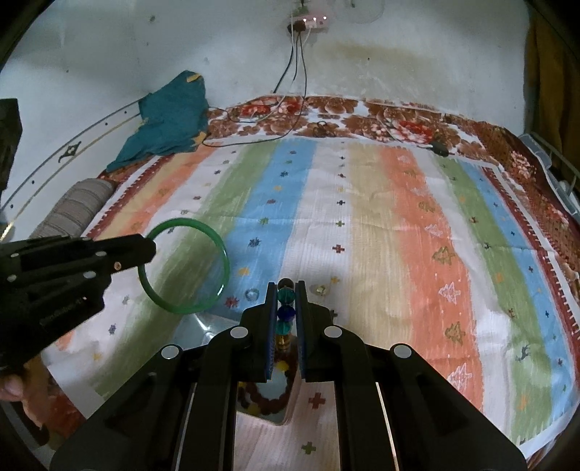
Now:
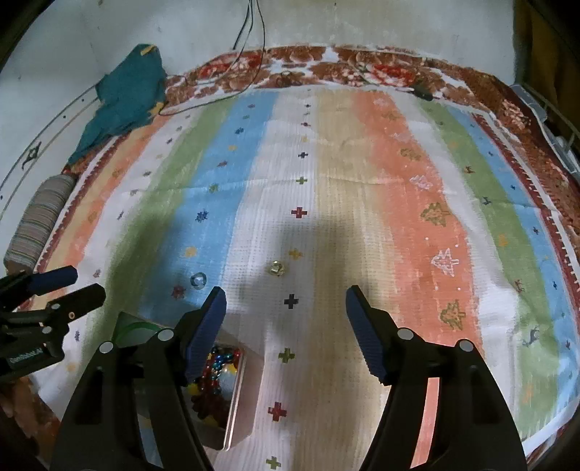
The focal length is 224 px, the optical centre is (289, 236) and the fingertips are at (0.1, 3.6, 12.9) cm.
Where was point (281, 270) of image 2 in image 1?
[324, 291]
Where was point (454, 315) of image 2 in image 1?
[456, 333]
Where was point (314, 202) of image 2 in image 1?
[350, 242]
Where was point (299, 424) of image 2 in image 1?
[335, 411]
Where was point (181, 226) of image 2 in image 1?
[234, 249]
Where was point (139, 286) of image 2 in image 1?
[191, 294]
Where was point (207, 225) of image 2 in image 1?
[260, 251]
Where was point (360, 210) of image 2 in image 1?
[385, 251]
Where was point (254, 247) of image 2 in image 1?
[302, 272]
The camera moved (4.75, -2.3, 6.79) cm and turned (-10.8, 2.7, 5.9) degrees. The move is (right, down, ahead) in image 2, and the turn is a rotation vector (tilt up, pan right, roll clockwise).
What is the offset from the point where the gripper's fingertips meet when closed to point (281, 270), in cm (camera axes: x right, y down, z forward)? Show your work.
Same point in image 1: (324, 291)
Lens distortion: small
Without the rotation = (324, 291) rotated by (10.8, -2.7, -5.9) degrees = (316, 244)
Parallax in x = 316 − 281 = 35 px
Pixels from centre = 316 − 289 = 27 px
Depth = (focal length × move right − pixels from centre × move ahead) / parallax = (224 × 4.75 − 27 × 6.79) / 35 = (1064 − 183.33) / 35 = 880.67 / 35 = 25.2 cm
Right of the camera = (x − centre x) × depth / focal length = (281 − 289) × 25.2 / 224 = -0.9 cm
Down from the camera = (y − centre y) × depth / focal length = (270 − 236) × 25.2 / 224 = 3.8 cm
Offset = (right, down, depth) − fingertips = (-0.9, 3.8, 25.2) − (0.1, 3.6, 12.9) = (-1.0, 0.2, 12.3) cm
Between the fingers? no
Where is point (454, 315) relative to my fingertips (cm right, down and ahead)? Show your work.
Same point in image 1: (456, 333)
Lens distortion: too large to triangulate
Estimated depth ≈ 19.1 cm
Right of the camera ≈ 18.8 cm
Down from the camera ≈ 8.9 cm
Offset = (right, down, depth) − fingertips = (18.8, 8.9, 19.1) − (0.1, 3.6, 12.9) = (18.7, 5.3, 6.2) cm
Between the fingers? no
